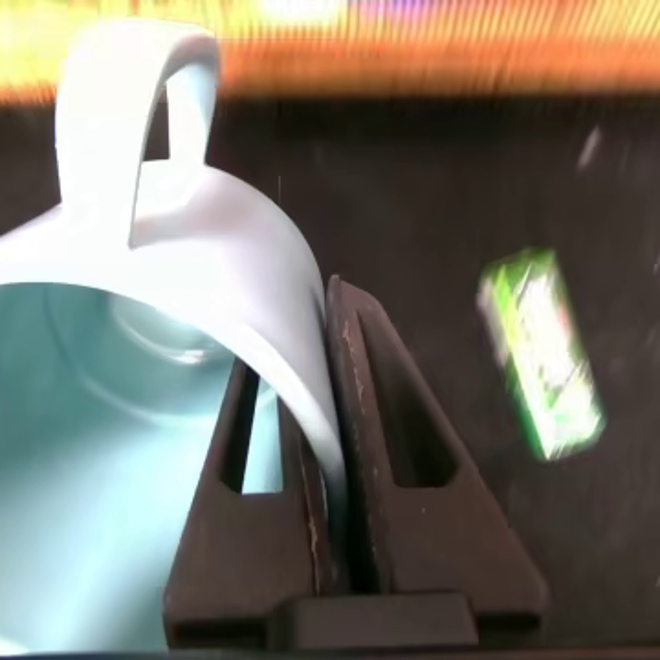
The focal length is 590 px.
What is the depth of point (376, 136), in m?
0.251
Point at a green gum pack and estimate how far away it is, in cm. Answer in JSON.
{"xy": [523, 303], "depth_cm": 24.3}
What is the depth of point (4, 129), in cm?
24.9
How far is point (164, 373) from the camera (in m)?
0.161
